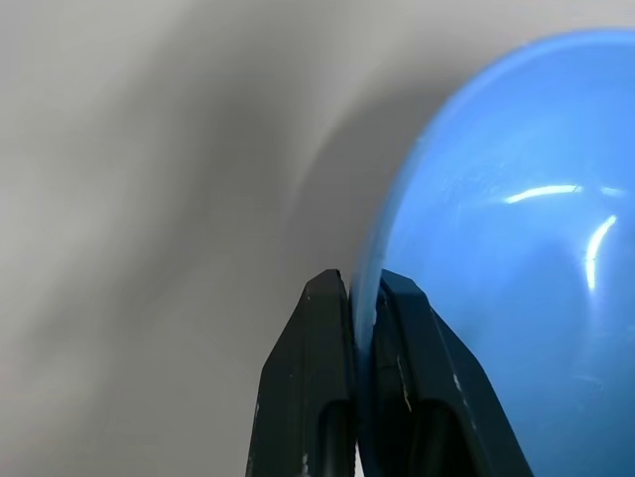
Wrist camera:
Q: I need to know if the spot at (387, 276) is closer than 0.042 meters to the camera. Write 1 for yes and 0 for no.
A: 0
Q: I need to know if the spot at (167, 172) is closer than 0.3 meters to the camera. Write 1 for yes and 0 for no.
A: 1
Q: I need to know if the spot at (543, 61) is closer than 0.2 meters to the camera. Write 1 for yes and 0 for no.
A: 1
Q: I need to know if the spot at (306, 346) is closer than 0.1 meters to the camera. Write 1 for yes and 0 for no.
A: 1
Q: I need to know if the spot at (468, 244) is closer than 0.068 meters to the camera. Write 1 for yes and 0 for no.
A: 0
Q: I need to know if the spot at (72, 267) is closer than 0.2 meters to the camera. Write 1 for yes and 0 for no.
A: 1
